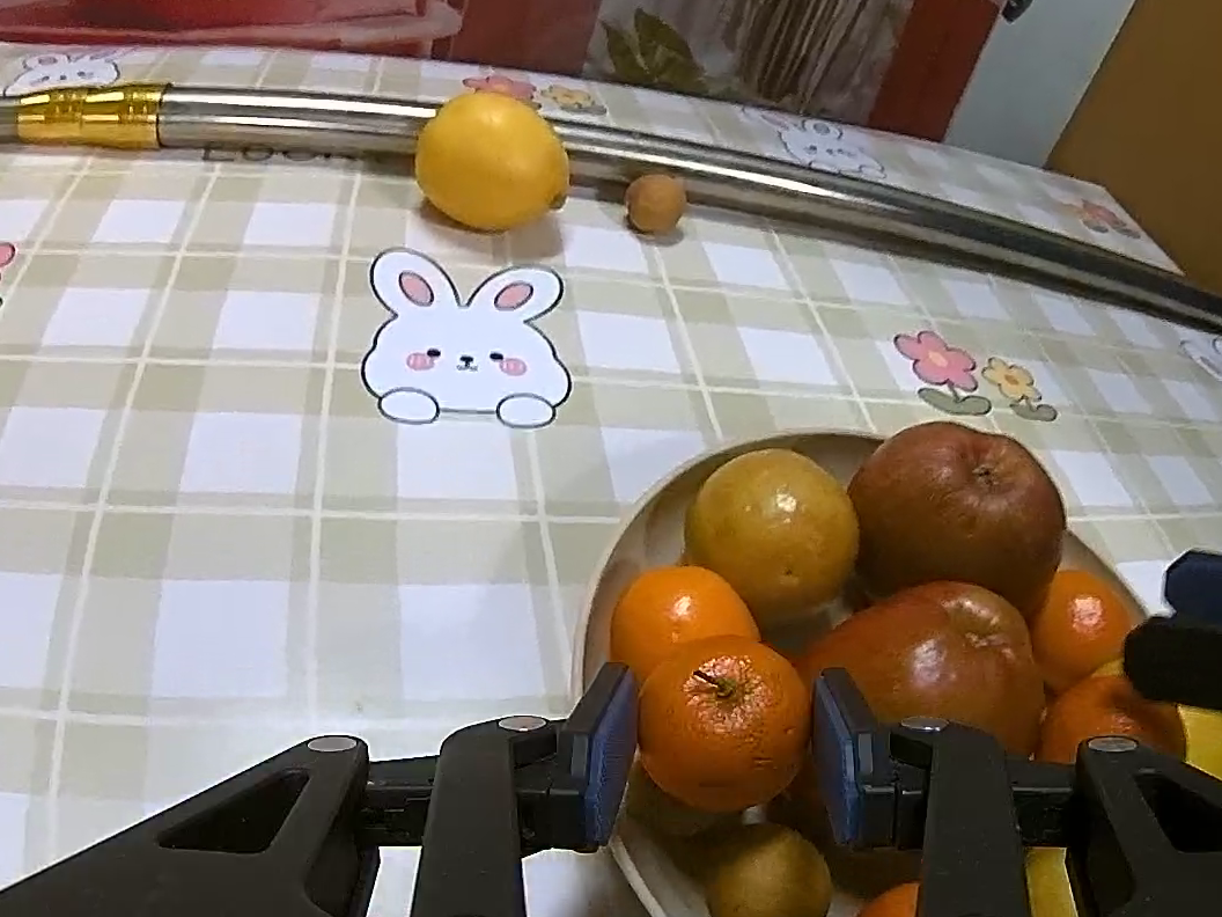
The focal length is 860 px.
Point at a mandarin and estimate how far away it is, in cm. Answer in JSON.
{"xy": [722, 723], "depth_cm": 13.6}
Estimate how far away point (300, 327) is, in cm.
26.2
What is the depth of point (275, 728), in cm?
17.4
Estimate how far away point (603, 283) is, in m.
0.332
